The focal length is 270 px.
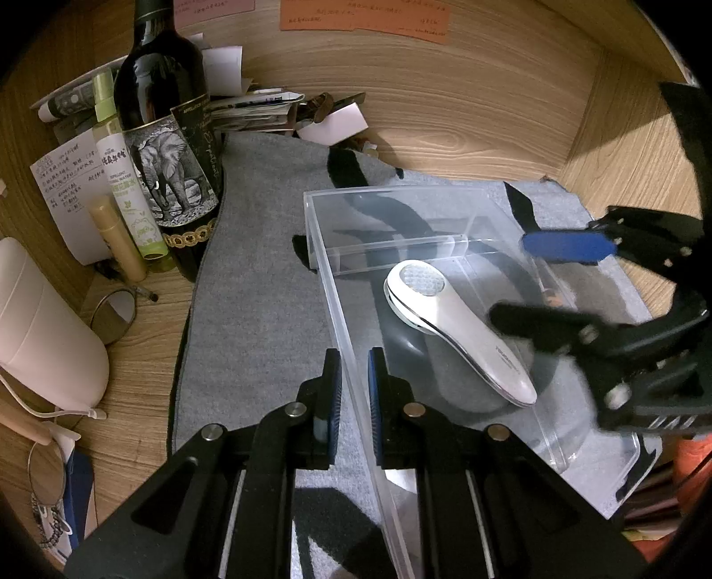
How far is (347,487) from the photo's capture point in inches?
5.22

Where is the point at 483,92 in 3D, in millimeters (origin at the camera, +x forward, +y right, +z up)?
(296, 191, 289)

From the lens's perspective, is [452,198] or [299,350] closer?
[299,350]

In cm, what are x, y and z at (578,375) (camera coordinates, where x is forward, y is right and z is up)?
(18.4, 21.2, -8.4)

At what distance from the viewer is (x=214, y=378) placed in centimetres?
17.3

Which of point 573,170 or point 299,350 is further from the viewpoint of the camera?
point 573,170

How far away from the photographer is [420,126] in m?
0.340

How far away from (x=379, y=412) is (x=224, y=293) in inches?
7.34

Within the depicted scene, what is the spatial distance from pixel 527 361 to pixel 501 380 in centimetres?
5.5

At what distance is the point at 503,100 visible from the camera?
30.5cm

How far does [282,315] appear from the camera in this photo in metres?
0.213

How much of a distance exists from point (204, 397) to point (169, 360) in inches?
2.20

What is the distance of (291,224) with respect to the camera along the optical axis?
0.262 m

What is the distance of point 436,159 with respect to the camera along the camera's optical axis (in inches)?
15.17

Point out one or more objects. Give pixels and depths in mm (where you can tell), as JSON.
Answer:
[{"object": "green spray bottle", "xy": [125, 178]}, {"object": "clear plastic box", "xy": [401, 196]}, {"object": "elephant label", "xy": [169, 147], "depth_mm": 131}, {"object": "pale cylinder", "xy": [40, 330]}, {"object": "small tube", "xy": [118, 245]}, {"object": "grey cloth", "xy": [263, 285], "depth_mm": 227}]

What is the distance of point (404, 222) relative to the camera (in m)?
0.236

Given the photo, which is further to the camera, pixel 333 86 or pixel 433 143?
pixel 433 143

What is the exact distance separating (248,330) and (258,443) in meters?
0.151
